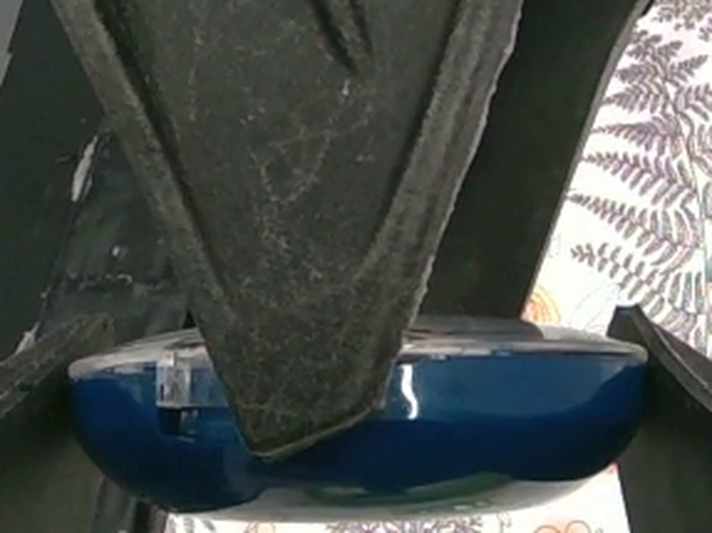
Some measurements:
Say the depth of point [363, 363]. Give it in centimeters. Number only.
8.8
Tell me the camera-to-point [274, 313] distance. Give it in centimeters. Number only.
8.9
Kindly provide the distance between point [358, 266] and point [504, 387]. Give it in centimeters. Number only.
2.3
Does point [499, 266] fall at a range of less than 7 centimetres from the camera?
No.
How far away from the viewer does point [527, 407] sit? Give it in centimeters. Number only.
10.0
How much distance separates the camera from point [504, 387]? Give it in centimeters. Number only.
9.9
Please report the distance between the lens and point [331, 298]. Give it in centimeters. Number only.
8.7
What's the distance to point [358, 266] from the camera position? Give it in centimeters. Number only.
8.7
